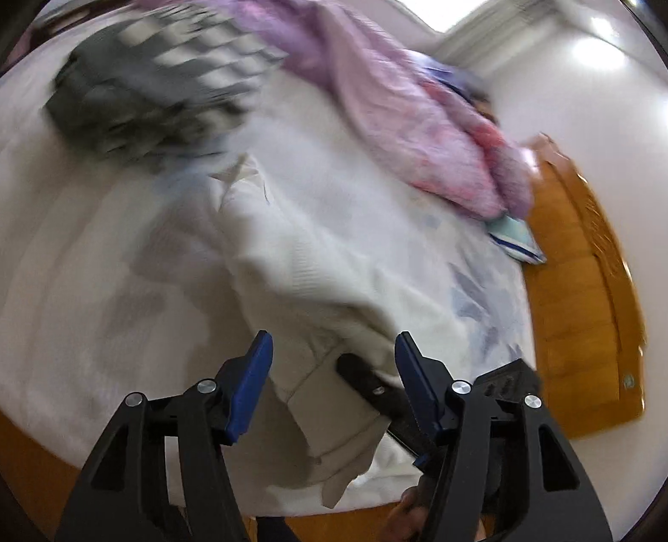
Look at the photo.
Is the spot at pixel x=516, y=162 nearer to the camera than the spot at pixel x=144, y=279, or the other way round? Looks like the spot at pixel x=144, y=279.
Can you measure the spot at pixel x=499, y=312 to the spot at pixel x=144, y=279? Roughly 91.7 cm in a straight line.
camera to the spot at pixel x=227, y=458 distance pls I'd say 20.2 cm.
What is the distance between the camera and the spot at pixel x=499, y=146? Around 68.8 cm.
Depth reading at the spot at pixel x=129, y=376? Maybe 18.1 cm.
